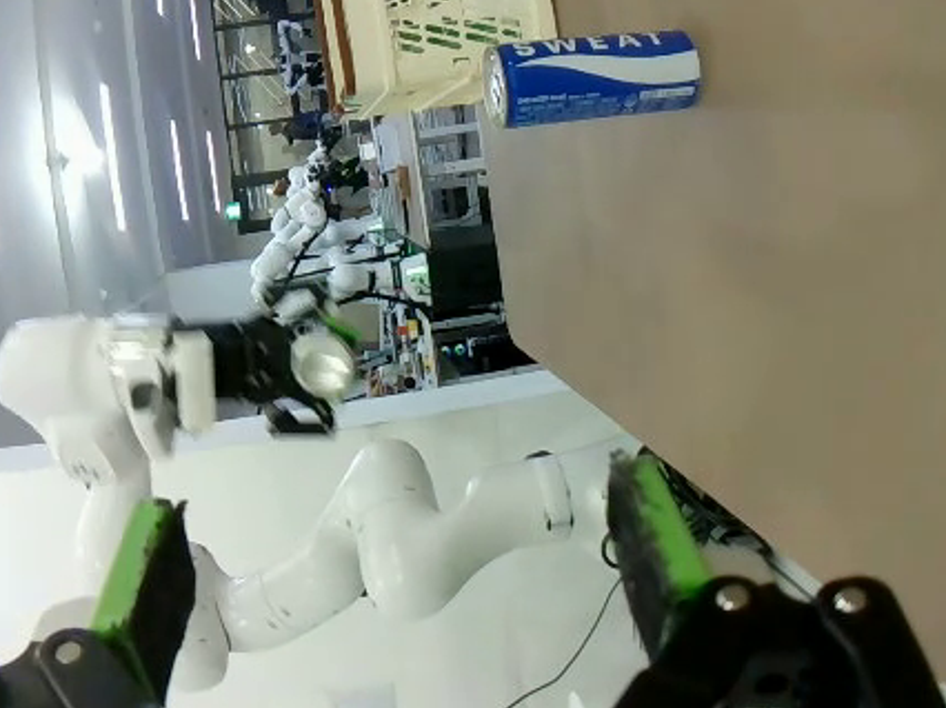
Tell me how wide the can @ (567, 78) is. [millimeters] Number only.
48
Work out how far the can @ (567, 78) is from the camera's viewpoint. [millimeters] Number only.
457
